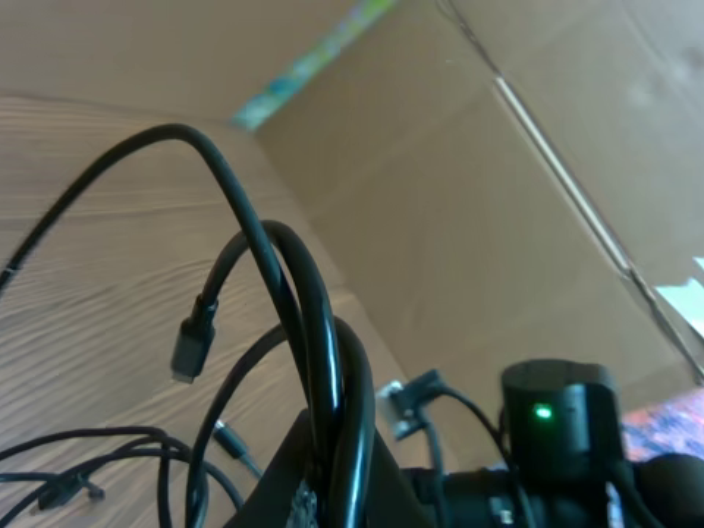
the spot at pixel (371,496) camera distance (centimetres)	6
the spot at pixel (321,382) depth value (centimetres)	8
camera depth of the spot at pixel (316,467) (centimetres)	7
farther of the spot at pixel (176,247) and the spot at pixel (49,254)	spot at pixel (176,247)
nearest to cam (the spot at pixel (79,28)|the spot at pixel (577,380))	spot at pixel (577,380)
